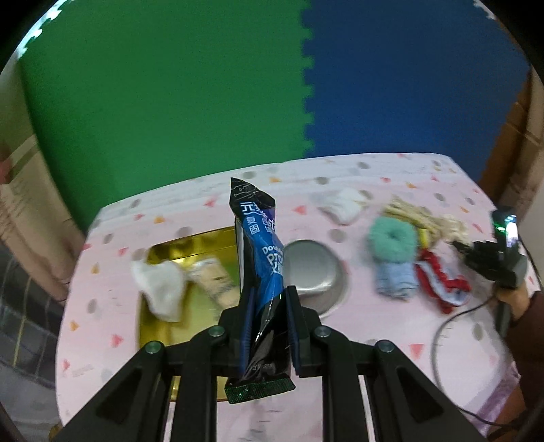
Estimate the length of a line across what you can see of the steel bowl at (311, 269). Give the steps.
Real size ≈ 11.0 cm
Edges: (287, 244), (340, 302)
Size in pixels = √((340 - 287)² + (302 - 244)²) = 79 px
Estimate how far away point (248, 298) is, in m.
0.10
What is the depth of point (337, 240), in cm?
34.1
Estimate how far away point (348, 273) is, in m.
0.30
